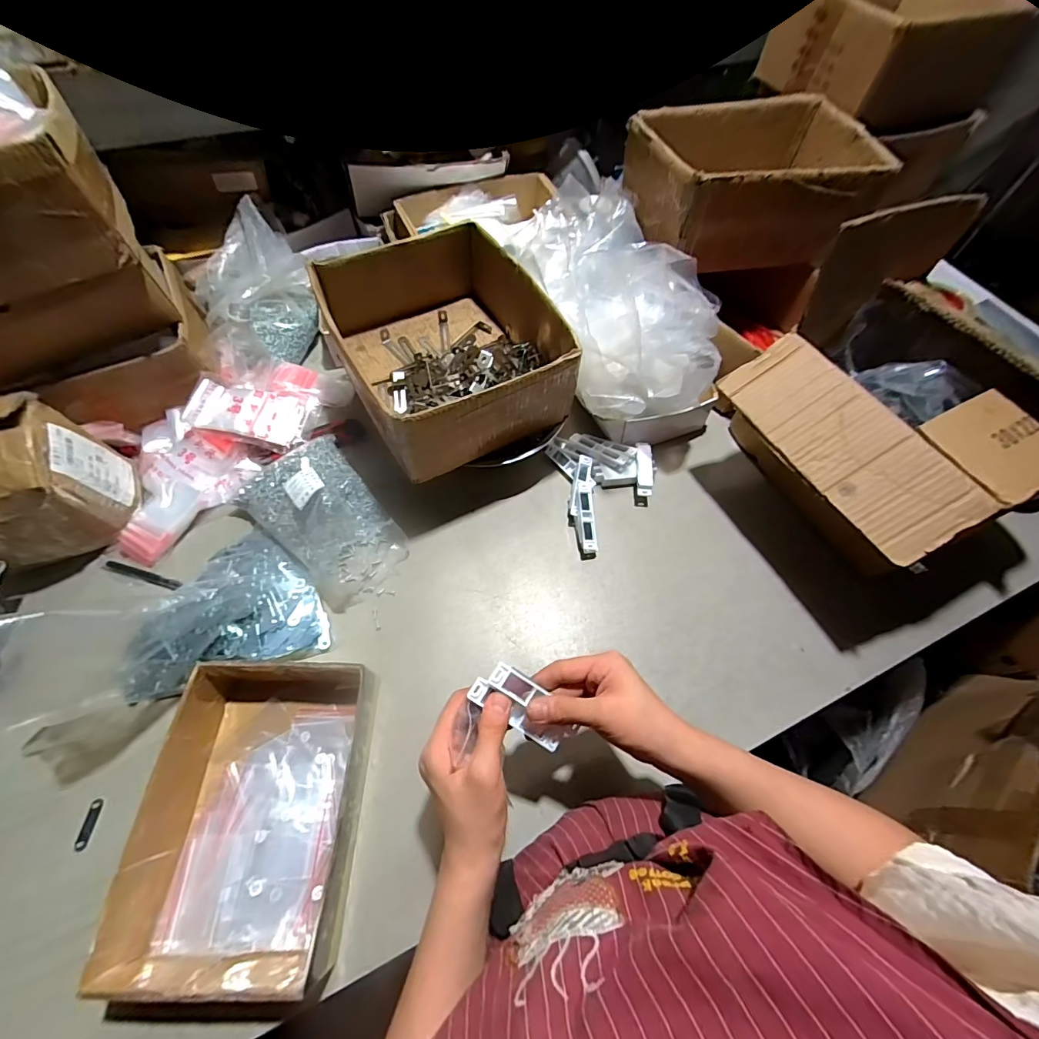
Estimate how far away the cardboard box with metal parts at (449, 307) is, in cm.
59.9
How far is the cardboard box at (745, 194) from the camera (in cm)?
67.5
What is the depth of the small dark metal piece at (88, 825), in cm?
44.7
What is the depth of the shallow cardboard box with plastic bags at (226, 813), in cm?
42.9
